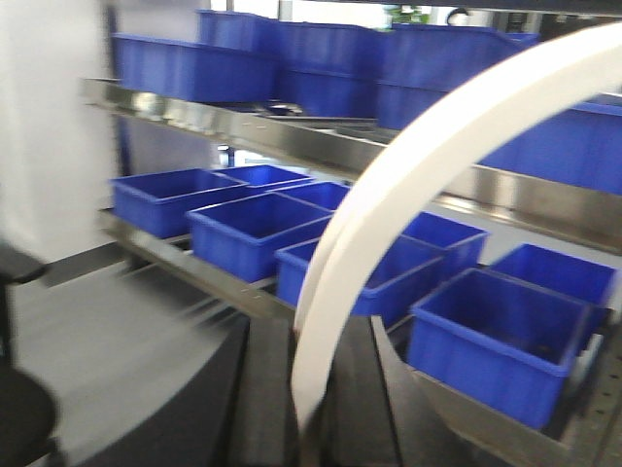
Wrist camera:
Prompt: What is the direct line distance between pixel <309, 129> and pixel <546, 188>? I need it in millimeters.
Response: ~534 millimeters

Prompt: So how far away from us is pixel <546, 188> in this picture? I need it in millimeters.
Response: Around 896 millimeters.

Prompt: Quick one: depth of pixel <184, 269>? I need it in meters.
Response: Estimated at 1.699 meters.

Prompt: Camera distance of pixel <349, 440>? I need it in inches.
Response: 2.8 inches or so.

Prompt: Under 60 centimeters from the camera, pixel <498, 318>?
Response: no

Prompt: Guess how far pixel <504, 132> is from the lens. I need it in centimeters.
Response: That's 8.0 centimeters.

